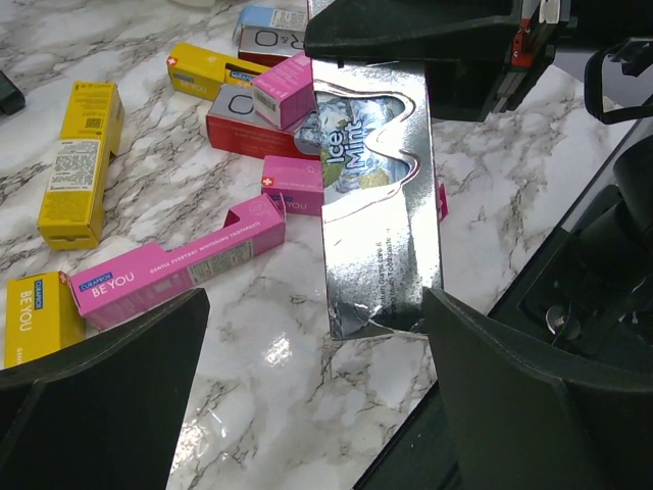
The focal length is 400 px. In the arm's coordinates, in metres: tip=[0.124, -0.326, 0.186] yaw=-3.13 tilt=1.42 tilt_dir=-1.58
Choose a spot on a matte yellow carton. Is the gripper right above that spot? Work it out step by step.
Matte yellow carton: pixel (71, 216)
Where the gripper would land: (291, 393)
Gap right in the image ≈ -0.176 m
Gap up in the image ≈ 0.119 m
Image right, in the arm's axes = (cos(yaw), sin(yaw)) = (cos(-3.13), sin(-3.13)) = (-1.000, -0.012)
Image up, in the arm's axes = (-sin(yaw), cos(yaw)) = (0.012, -1.000)
Move = gap right · image right + gap up · image up = -0.176 · (-1.000, -0.012) + 0.119 · (0.012, -1.000) = (0.177, -0.117) m
New position = tip + move = (0.124, -0.326) + (0.177, -0.117) = (0.301, -0.443) m
Length of the move = √(0.177² + (-0.117)²) = 0.212 m
Lined up (within 0.02 m)? 0.212 ≥ 0.02, so no
